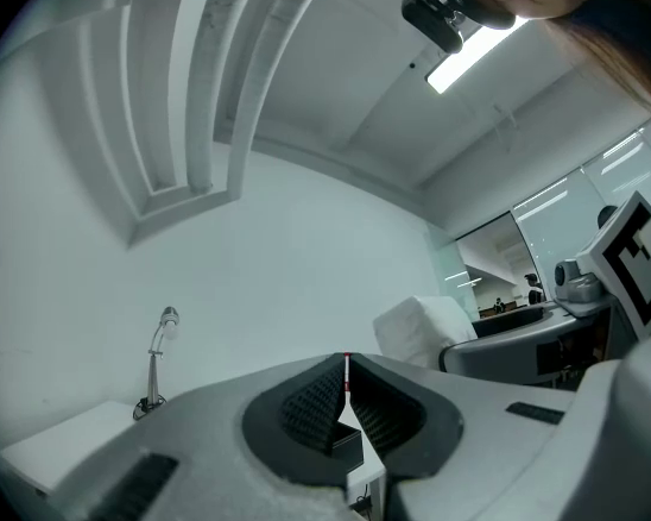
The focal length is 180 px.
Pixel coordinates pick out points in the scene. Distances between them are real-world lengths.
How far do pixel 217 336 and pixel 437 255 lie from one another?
2.277 m

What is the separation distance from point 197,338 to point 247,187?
0.953 metres

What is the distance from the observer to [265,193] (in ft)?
3.908

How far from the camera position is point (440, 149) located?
7.673ft

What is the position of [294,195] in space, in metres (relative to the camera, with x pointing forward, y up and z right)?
(1.296, 0.481, -0.238)

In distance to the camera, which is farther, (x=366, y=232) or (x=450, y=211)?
(x=450, y=211)

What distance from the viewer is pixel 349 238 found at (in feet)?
4.475

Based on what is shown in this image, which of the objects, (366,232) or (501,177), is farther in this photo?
(501,177)

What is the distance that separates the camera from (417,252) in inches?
68.79

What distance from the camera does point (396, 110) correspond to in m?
1.880

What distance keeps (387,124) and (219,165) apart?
2238 millimetres

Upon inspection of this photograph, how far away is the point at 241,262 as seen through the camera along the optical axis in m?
0.926

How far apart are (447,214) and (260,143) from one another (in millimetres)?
2878

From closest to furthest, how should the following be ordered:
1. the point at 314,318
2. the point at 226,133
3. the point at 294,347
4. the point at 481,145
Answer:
the point at 294,347
the point at 314,318
the point at 226,133
the point at 481,145

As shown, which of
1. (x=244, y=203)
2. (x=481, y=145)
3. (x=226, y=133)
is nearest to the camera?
(x=244, y=203)

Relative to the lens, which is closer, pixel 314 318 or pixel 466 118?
pixel 314 318

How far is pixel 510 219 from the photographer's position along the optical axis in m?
2.986

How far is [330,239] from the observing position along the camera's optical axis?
1.270 m

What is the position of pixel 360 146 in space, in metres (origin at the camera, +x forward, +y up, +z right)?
(2.419, 1.720, 0.496)

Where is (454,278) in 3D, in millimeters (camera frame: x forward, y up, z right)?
(1886, -224, 1590)

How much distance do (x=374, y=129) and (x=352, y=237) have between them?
1905 millimetres

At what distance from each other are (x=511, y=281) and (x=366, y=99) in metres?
7.058

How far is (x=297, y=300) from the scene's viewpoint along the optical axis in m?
0.975
